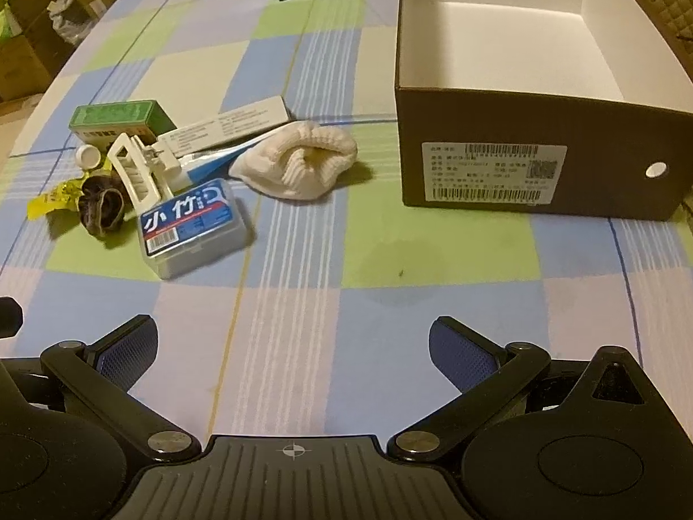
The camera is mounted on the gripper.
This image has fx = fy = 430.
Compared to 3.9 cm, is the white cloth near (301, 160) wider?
yes

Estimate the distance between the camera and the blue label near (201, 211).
roughly 33 cm

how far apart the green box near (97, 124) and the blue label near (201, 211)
roughly 18 cm

